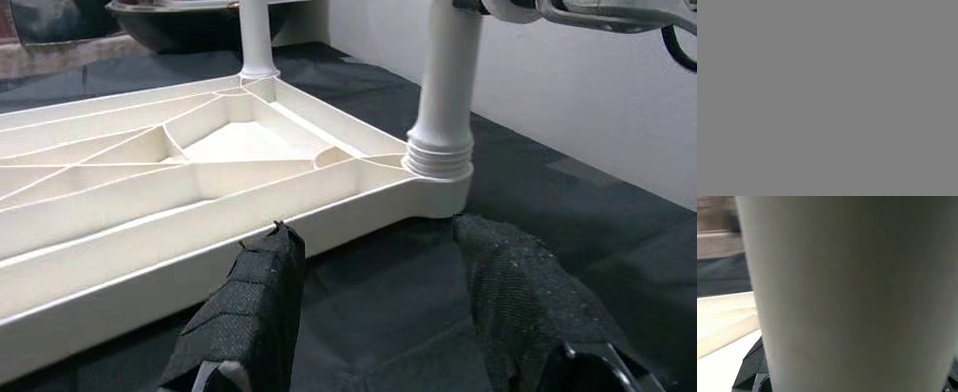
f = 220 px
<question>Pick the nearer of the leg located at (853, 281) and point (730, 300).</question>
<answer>The closer one is the leg located at (853, 281).</answer>
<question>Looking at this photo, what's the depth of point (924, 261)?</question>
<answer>1.9 inches from the camera.</answer>
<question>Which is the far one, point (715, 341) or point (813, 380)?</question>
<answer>The farther one is point (715, 341).</answer>
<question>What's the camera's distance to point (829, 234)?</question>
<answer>Its depth is about 1.9 inches.</answer>
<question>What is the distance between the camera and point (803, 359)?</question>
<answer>I'd estimate 2.4 inches.</answer>
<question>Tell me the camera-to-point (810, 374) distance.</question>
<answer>Somewhere near 2.5 inches.</answer>
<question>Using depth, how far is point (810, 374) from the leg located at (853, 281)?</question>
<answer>1.2 inches</answer>
